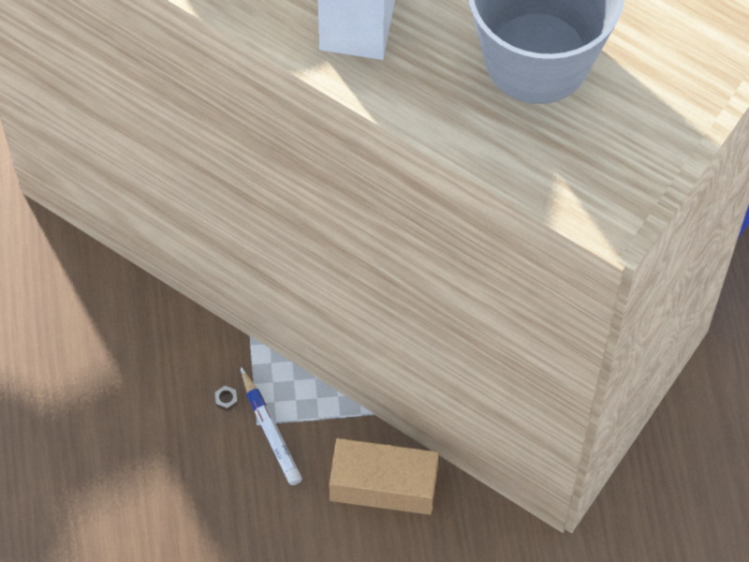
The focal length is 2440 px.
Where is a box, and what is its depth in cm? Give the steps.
Pixel: (383, 476)
Edges: (331, 469), (434, 483)
Size in pixels = √((434 - 331)² + (483 - 469)²) = 104 px
True size ≈ 7.7 cm
Distance = focal length · true size / size in pixels = 2440 · 7.7 / 104 = 180.7 cm
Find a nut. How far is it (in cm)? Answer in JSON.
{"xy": [226, 391], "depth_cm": 187.7}
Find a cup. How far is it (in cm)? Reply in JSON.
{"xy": [546, 36], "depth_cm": 147.6}
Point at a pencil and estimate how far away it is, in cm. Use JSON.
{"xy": [271, 431], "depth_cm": 185.7}
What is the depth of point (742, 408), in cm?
187.8
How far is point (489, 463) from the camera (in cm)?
180.8
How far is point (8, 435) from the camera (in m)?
1.866
